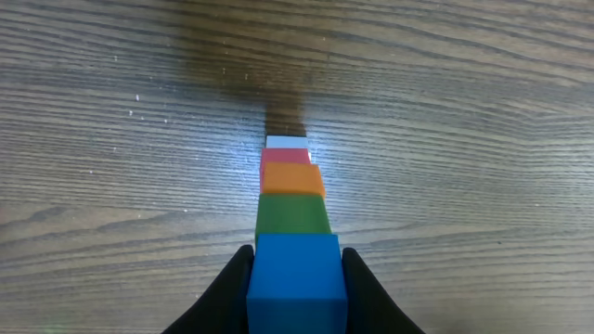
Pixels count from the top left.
What is the depth value of the small blue cube @ column 295, row 291 (m)? 0.076
From the green cube @ column 291, row 213, how far is the orange cube @ column 290, row 177 (m)? 0.022
What would the orange cube @ column 290, row 177 measure tip to tip (m)? 0.024
